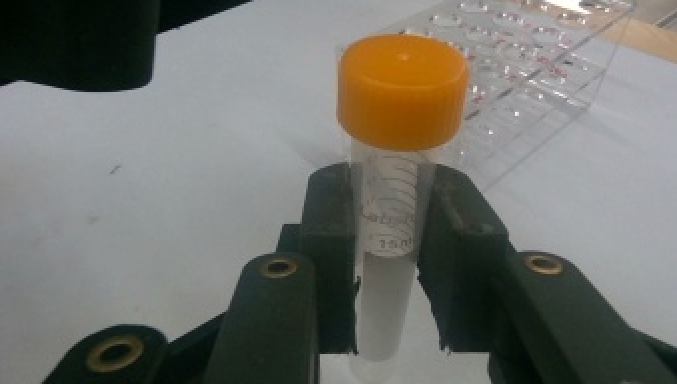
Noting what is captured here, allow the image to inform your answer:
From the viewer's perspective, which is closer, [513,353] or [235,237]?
[513,353]

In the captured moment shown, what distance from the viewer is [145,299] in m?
0.209

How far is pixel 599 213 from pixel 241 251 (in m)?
0.191

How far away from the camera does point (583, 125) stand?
27.8 cm

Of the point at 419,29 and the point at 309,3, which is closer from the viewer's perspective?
the point at 419,29

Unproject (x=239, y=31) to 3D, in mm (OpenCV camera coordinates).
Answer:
(-88, -144, 396)

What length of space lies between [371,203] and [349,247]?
1.0 cm

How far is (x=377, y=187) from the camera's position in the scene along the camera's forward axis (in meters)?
0.079

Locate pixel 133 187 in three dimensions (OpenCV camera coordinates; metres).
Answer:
(-0.122, -0.003, 0.263)

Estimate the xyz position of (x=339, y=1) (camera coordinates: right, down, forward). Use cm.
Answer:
(0.1, -18.6, 43.0)

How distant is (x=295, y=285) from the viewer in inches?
2.66

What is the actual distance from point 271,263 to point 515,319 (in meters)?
0.040

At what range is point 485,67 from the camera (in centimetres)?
19.3

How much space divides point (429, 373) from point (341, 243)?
0.125 m

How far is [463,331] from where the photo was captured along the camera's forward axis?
0.260ft

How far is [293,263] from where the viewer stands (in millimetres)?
73

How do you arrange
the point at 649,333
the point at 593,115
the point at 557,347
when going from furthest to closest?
the point at 593,115 → the point at 649,333 → the point at 557,347

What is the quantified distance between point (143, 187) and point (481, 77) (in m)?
0.198

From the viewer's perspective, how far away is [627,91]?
30.2 centimetres

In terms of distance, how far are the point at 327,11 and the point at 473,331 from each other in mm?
393

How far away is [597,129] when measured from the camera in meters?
0.275

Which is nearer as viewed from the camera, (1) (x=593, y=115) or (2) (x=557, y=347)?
(2) (x=557, y=347)

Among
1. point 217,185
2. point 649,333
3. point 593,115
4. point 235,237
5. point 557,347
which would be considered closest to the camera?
point 557,347
